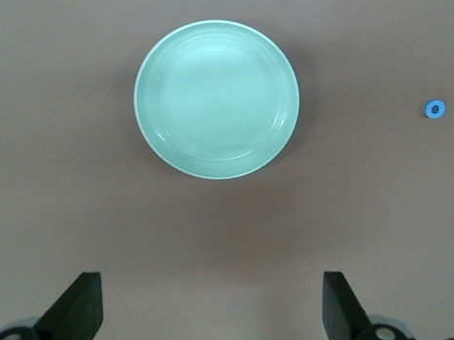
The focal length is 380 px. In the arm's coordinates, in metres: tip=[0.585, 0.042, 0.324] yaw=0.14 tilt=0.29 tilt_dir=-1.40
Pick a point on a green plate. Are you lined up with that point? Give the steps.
Green plate: pixel (216, 99)
Going straight down, the gripper lands at: (225, 90)
Gap right in the image ≈ -0.012 m
Gap up in the image ≈ -0.011 m
Image right, in the arm's axes = (cos(yaw), sin(yaw)) = (cos(0.14), sin(0.14)) = (0.990, 0.140)
Image up, in the arm's axes = (-sin(yaw), cos(yaw)) = (-0.140, 0.990)
Move = gap right * image right + gap up * image up = -0.012 * (0.990, 0.140) + (-0.011) * (-0.140, 0.990) = (-0.010, -0.013) m
Goal = tip + move = (0.585, 0.042) + (-0.010, -0.013) = (0.575, 0.029) m
Distance to move = sqrt((-0.010)^2 + (-0.013)^2) = 0.016 m
Lined up (within 0.02 m)? 0.016 < 0.02, so yes
